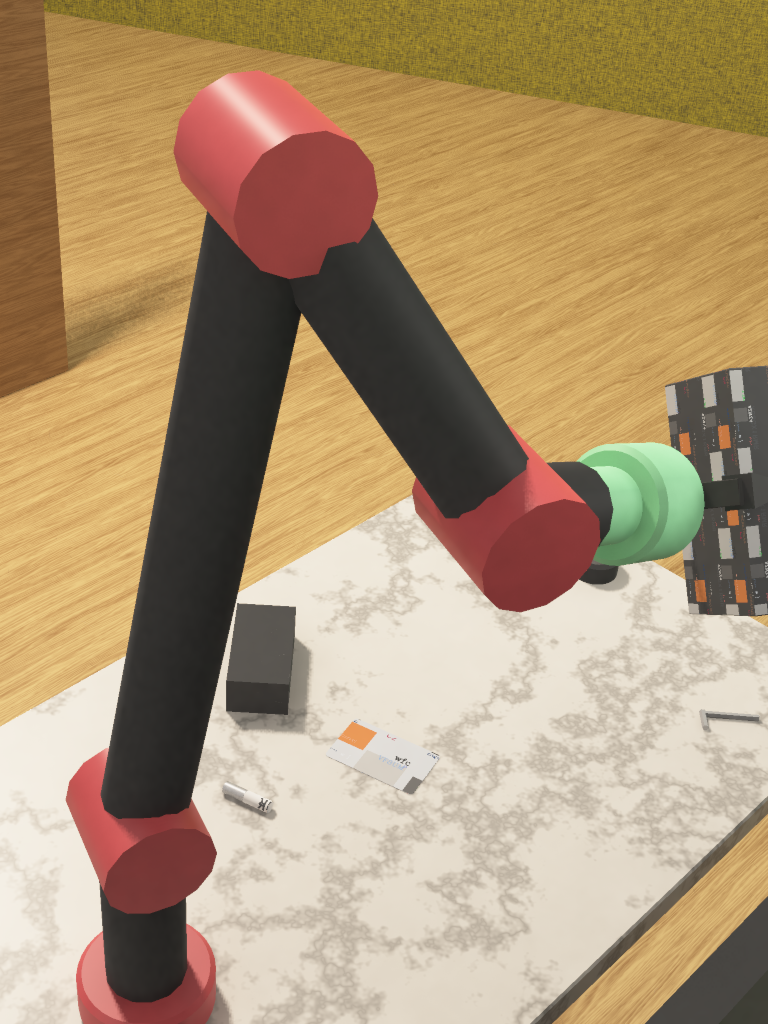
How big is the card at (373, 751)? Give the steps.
Physical span ≈ 8.4 cm
Opposite edges: (340, 736), (425, 775)
Apparent span = sqrt((425 - 340)^2 + (775 - 736)^2) = 94 px
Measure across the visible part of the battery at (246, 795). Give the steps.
Physical span ≈ 4.6 cm
Opposite edges: (223, 785), (271, 807)
Apparent span = sqrt((271 - 223)^2 + (807 - 785)^2) = 53 px
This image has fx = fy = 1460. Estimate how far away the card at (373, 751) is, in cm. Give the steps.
Distance = focal length * physical span / apparent span = 1460 * 8.4 / 94 = 130.5 cm
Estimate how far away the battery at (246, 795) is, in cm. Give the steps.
Distance = focal length * physical span / apparent span = 1460 * 4.6 / 53 = 126.7 cm
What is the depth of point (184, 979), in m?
1.030
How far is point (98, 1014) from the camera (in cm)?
100.5
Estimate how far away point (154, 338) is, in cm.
323.6
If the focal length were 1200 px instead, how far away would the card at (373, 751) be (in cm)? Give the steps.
Distance = focal length * physical span / apparent span = 1200 * 8.4 / 94 = 107.2 cm
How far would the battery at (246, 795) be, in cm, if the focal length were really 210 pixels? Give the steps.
Distance = focal length * physical span / apparent span = 210 * 4.6 / 53 = 18.2 cm
